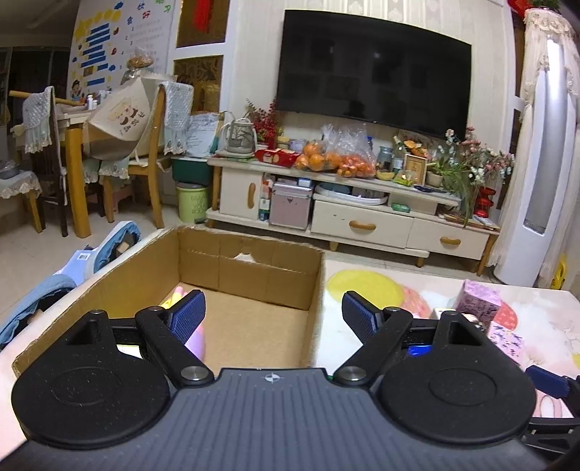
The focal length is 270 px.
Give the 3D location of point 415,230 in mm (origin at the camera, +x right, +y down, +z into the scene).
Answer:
(699, -24, 1262)

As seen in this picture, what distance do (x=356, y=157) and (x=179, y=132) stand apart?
98.6 centimetres

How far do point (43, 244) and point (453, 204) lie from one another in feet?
7.431

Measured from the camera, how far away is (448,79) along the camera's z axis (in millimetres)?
1145

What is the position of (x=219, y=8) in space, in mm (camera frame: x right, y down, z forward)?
(-364, -1451, 1295)

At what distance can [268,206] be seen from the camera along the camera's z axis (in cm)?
143.6

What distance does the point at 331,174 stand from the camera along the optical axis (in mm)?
1296

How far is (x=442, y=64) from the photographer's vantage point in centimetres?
112.0

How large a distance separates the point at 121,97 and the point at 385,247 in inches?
60.93

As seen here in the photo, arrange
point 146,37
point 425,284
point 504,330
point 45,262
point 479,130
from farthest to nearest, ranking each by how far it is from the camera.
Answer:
point 146,37 → point 479,130 → point 45,262 → point 425,284 → point 504,330

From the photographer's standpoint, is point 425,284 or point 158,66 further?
point 158,66

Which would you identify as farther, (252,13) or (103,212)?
(103,212)

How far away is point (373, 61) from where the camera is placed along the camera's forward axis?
1.228 metres

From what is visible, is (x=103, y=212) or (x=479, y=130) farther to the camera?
(x=103, y=212)

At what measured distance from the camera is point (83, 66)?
1640 mm

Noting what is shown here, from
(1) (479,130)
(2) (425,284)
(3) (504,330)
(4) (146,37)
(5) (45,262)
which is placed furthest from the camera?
(4) (146,37)

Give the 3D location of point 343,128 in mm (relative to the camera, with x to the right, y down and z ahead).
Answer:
(364, -576, 1380)

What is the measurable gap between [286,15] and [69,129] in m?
1.357

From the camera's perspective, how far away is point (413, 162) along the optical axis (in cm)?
127.8

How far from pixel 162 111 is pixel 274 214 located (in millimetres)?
811

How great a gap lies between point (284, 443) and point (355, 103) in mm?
1577

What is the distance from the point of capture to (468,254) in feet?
4.083

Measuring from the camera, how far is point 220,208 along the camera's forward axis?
1.527m
